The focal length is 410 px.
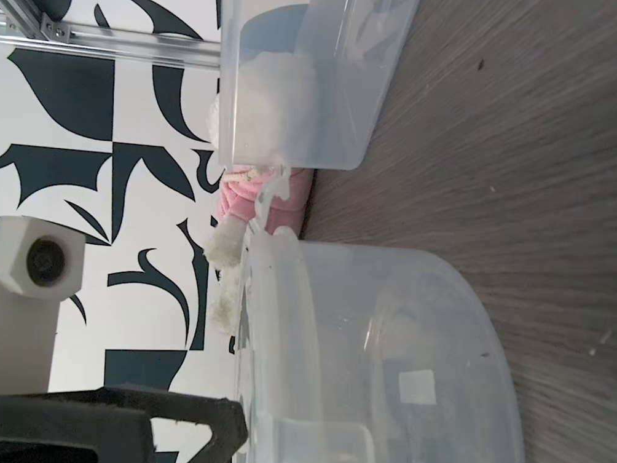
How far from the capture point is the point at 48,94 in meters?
0.687

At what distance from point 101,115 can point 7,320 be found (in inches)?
24.47

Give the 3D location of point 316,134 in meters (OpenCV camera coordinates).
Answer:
(0.004, -0.057, 0.272)

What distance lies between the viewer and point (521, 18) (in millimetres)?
146

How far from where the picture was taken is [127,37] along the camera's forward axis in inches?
27.38

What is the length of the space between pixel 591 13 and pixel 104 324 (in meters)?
0.735

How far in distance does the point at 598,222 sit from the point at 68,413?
0.155 meters

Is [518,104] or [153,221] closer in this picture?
[518,104]

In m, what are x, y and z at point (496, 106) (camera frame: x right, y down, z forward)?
(0.069, -0.042, 0.157)

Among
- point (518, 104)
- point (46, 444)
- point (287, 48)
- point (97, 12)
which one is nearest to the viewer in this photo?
point (46, 444)

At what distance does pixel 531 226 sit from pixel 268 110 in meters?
0.164

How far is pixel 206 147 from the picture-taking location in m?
0.735

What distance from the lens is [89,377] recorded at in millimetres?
673

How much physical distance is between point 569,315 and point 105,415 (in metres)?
0.135

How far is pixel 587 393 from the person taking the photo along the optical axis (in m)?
0.110

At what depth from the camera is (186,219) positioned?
72.2cm

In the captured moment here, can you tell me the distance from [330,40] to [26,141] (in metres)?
0.651

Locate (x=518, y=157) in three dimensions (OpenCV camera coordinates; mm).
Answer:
(70, -23, 143)

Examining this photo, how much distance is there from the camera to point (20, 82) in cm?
67.9

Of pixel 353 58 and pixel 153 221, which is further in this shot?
pixel 153 221

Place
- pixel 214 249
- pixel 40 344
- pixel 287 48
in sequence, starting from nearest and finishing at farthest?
pixel 40 344, pixel 287 48, pixel 214 249

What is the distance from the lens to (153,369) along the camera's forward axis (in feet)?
2.280
